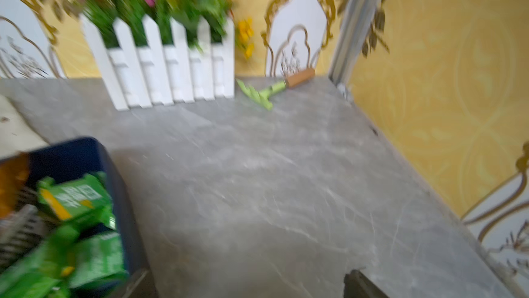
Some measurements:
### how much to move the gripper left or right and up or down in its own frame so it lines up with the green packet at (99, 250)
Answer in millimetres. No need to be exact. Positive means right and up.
-118, -46

